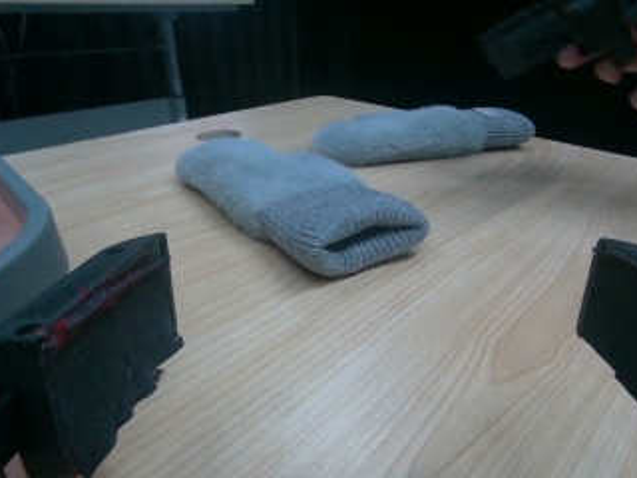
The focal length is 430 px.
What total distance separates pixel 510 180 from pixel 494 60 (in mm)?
127

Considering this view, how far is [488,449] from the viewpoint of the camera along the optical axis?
144 mm

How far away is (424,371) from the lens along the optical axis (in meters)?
0.176

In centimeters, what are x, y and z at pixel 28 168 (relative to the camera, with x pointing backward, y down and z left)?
(-40.3, -6.5, 26.4)

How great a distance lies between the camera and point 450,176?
0.373 meters

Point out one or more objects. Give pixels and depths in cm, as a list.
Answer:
- pink tray (4,259): 8.3 cm

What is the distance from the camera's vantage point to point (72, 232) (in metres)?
0.288

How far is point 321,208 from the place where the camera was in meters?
0.237

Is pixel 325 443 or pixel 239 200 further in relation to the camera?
pixel 239 200

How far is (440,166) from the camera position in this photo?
39.7 centimetres

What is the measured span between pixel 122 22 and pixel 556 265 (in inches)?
65.64

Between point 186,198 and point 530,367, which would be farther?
point 186,198

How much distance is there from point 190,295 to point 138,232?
0.285 feet

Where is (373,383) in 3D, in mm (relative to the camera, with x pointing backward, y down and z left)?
(-171, 57, -22)

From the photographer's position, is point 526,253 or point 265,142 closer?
point 526,253

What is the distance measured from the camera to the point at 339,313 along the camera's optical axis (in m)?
0.211

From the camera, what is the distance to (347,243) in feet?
0.771

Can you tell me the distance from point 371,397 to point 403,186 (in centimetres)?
22.3
